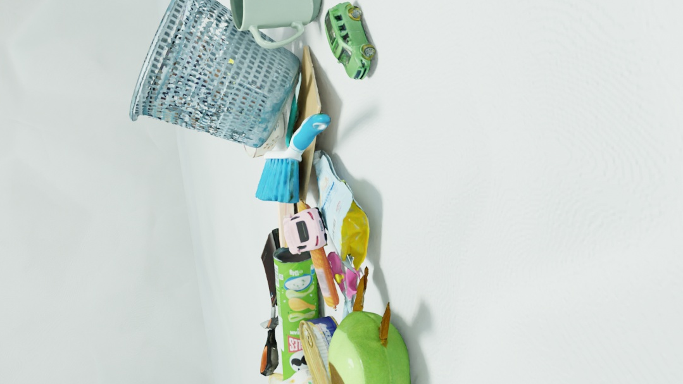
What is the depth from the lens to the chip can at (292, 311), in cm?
95.3
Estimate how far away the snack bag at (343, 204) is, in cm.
75.5
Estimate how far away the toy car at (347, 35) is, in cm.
64.4
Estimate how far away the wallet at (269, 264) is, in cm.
116.7
